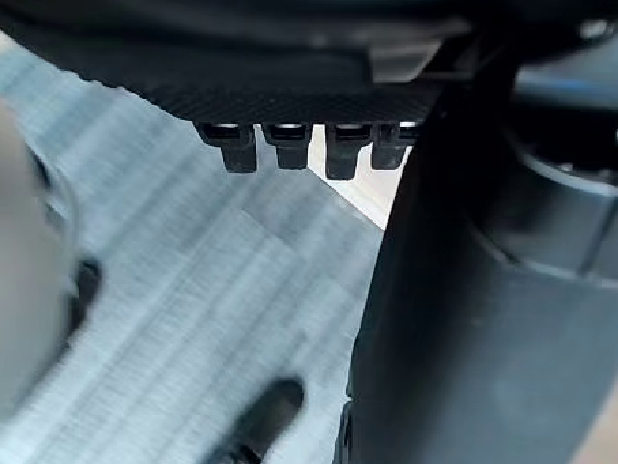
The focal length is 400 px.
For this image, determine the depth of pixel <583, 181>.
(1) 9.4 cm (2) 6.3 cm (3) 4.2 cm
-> (3) 4.2 cm
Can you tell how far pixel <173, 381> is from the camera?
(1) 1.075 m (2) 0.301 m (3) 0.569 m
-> (3) 0.569 m
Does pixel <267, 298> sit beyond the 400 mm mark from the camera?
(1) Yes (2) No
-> (1) Yes
